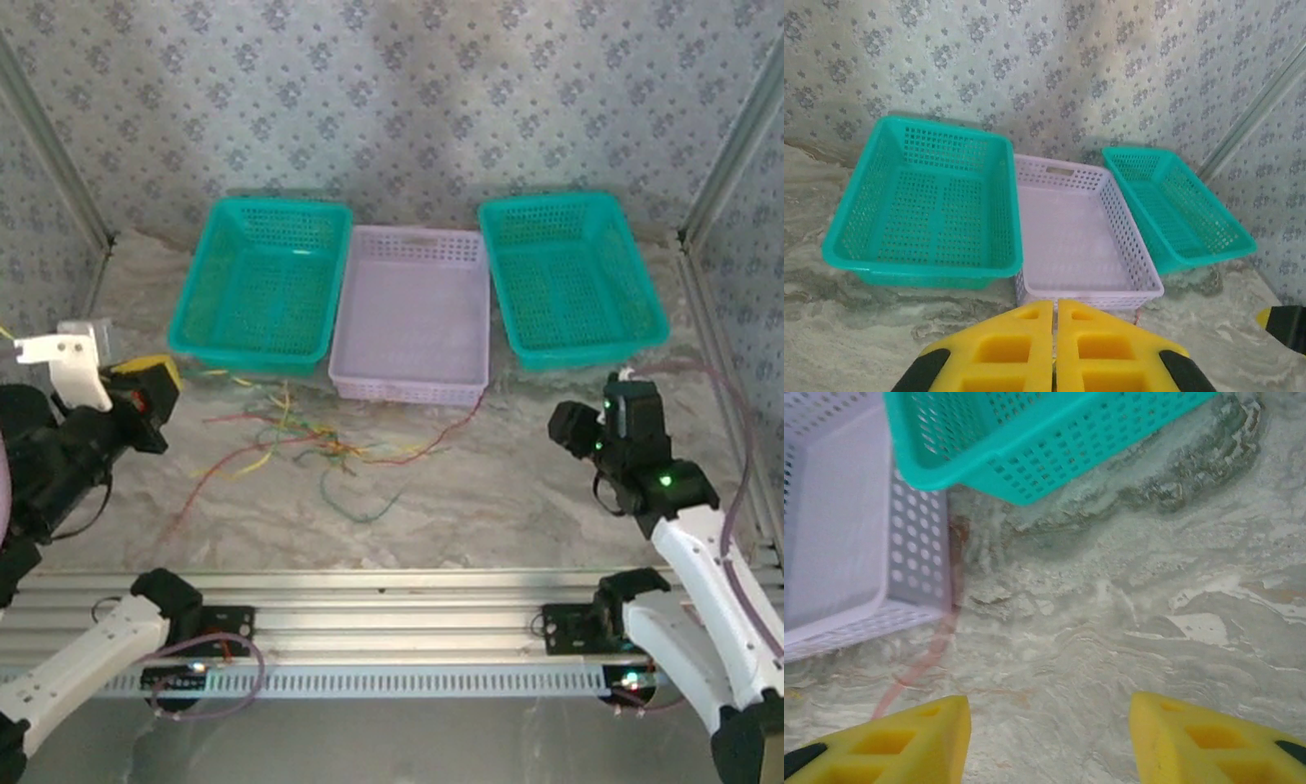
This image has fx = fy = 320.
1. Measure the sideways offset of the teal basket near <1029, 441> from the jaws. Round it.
left by 1cm
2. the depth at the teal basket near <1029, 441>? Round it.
17cm
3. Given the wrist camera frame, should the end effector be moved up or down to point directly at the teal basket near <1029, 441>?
up
